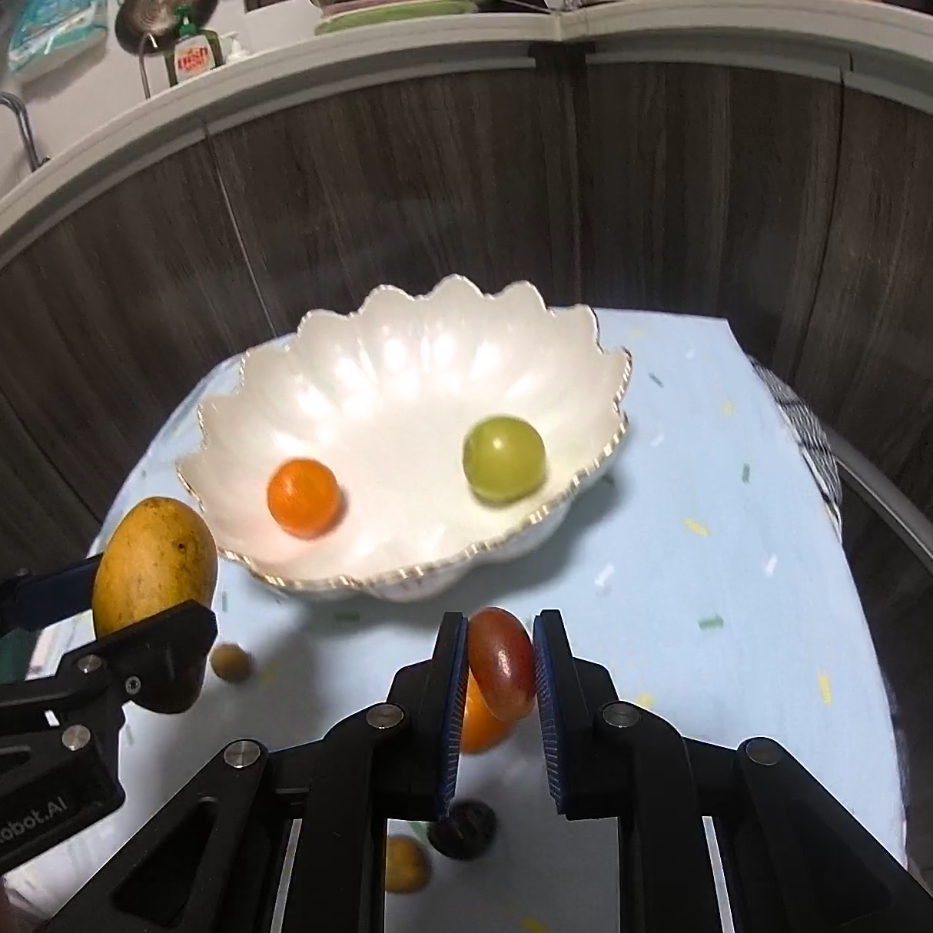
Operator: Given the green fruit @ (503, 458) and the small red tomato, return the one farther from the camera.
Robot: The green fruit.
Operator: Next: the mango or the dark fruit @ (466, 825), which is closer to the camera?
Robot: The mango.
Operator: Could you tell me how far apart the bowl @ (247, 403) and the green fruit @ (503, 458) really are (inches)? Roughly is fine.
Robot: About 8 inches.
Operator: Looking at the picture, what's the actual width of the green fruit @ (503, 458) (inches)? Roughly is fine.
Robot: About 2 inches.
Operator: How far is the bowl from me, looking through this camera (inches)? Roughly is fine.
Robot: About 12 inches.
